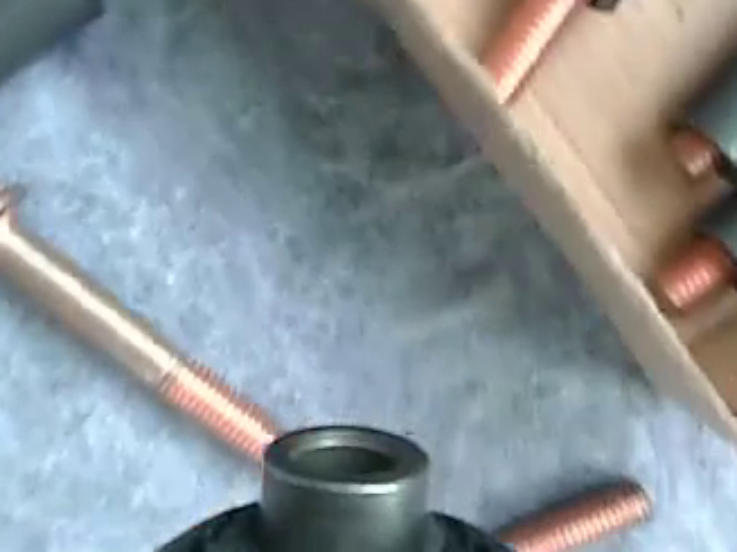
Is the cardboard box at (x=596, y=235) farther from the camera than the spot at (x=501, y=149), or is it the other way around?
The spot at (x=501, y=149)

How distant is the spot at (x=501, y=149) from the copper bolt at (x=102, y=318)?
2.9 inches

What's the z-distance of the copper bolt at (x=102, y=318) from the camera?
7.0 inches

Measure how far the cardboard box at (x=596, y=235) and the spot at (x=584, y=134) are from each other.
2.0 inches

